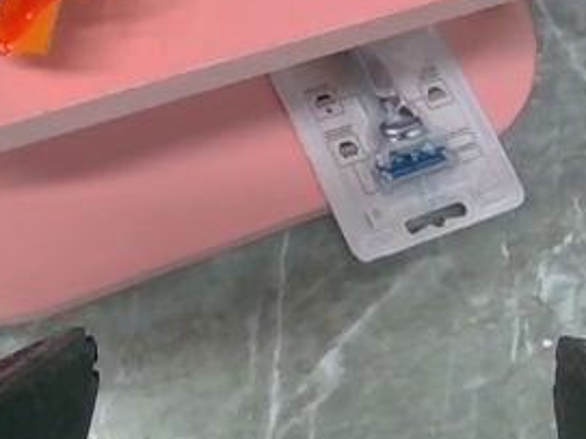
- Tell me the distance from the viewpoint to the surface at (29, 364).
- around 4.9 inches
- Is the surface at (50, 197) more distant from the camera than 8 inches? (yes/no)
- yes
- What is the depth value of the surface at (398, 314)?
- around 17.4 inches
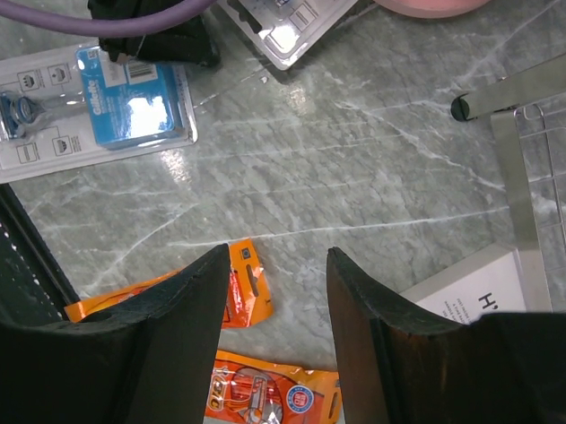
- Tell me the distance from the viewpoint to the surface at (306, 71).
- around 12.2 inches
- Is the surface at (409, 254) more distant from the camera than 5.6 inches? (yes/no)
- yes
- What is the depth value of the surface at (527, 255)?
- around 10.7 inches
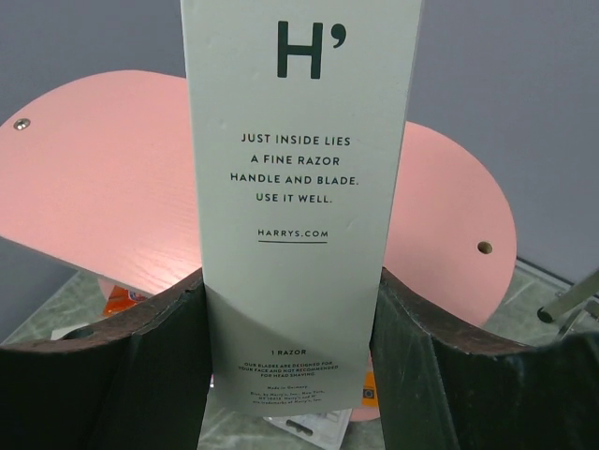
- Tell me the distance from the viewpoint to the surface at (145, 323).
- around 3.2 inches
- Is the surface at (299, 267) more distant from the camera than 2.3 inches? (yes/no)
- yes
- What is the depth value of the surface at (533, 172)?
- around 18.2 inches
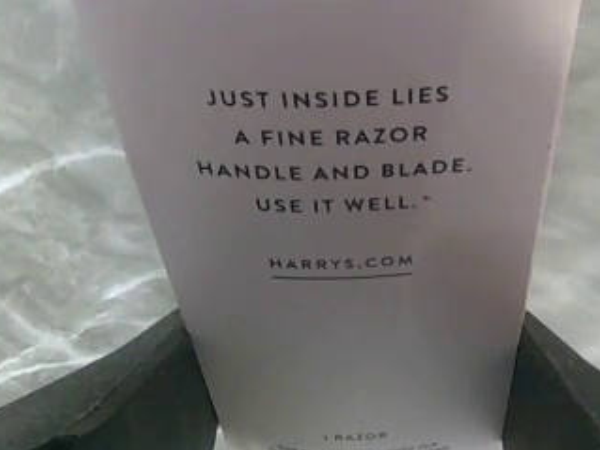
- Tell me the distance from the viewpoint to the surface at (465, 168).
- around 3.5 inches
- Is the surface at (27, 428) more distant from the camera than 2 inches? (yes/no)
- yes
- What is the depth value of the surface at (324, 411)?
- around 4.9 inches
